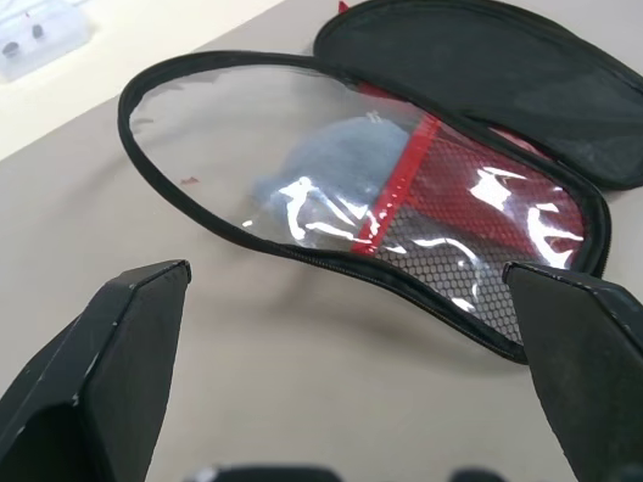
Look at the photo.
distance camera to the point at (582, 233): 9.8in
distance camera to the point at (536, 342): 3.6in
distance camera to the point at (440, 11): 15.1in
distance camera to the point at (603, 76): 12.9in
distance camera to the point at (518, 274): 4.0in
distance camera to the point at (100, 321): 2.6in
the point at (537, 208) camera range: 10.0in
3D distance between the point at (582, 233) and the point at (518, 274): 6.9in
